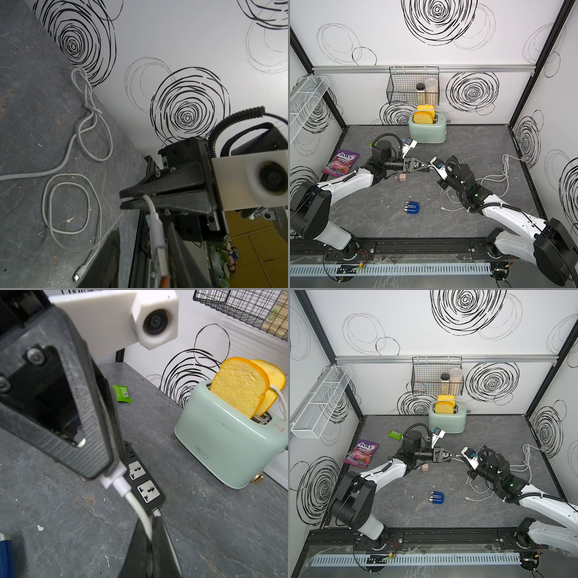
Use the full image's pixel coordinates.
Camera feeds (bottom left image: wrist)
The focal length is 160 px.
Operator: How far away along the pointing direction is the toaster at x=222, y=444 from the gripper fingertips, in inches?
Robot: 9.8 inches
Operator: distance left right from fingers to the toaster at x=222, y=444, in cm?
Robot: right by 16.0 centimetres
